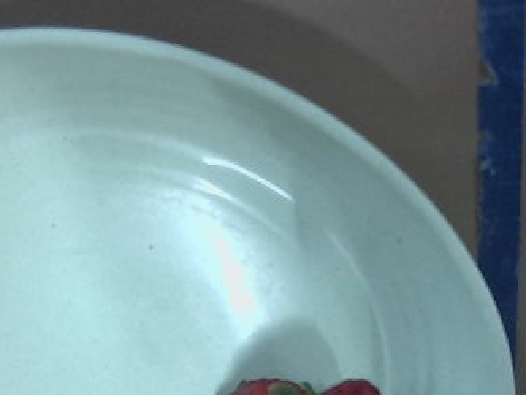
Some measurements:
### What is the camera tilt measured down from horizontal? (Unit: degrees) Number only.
62

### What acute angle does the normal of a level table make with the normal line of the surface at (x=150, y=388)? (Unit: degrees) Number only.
2

